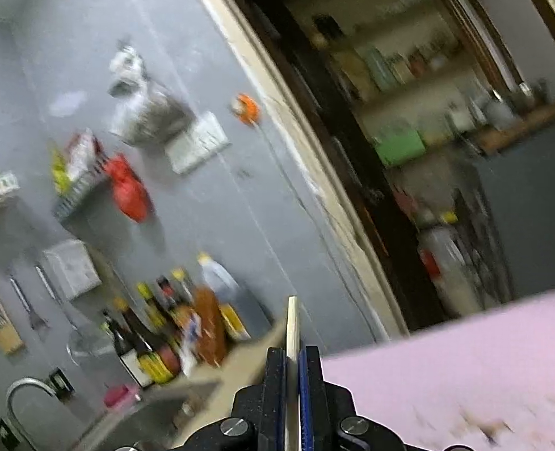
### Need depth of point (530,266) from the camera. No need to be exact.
Approximately 36 inches

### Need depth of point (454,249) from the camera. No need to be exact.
Approximately 59 inches

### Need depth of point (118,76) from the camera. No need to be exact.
Approximately 30 inches

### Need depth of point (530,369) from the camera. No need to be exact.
Approximately 12 inches

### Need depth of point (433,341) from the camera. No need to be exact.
Approximately 17 inches

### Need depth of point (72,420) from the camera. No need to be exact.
Approximately 29 inches

